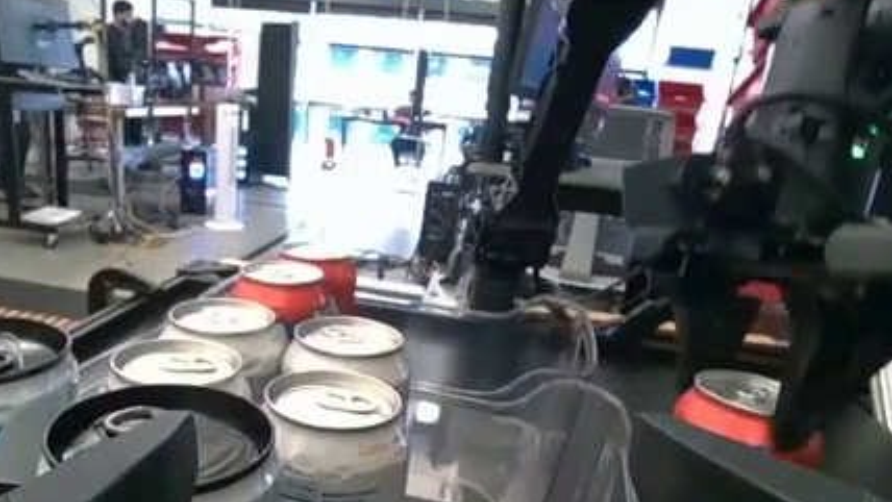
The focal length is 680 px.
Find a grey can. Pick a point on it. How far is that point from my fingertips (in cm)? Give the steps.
Where the fingertips would meet: pixel (426, 442), depth ≈ 11.0 cm
Grey can: pixel (153, 361), depth ≈ 29.0 cm
Ahead = object depth - fingertip depth = 29.0 - 11.0 = 18.0 cm
Right of the fingertips ≈ -10.1 cm
Down from the fingertips ≈ -0.3 cm
Distance = sqrt(ahead^2 + right^2 + down^2) = sqrt(18.0^2 + (-10.1)^2 + (-0.3)^2) = 20.6 cm
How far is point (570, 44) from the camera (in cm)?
58.2
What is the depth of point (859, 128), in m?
0.301
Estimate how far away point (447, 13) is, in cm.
449.6
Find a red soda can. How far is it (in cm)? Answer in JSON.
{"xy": [313, 255], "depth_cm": 51.1}
